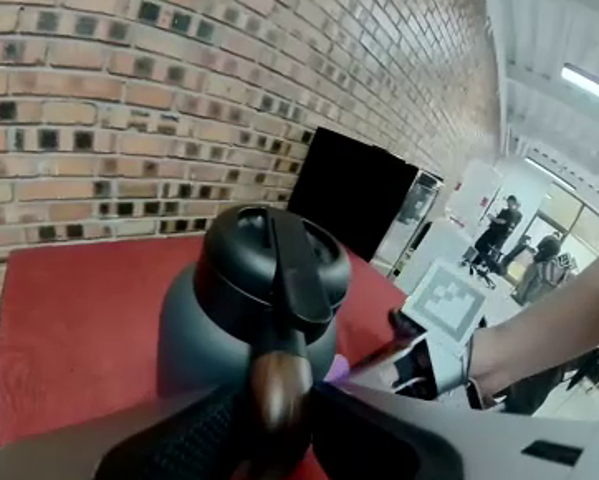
Where along the depth axis is the spot at 361,300, counting from the camera (meters)? Answer in JSON. Answer: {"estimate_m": 0.550}
Please tell me the depth of the spot at 424,76 as seen from the camera. I need it in meters. Answer in JSON. Answer: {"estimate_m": 1.211}
depth from camera for the spot at 220,110
I need it in meters. Answer in JSON. Answer: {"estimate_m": 0.625}
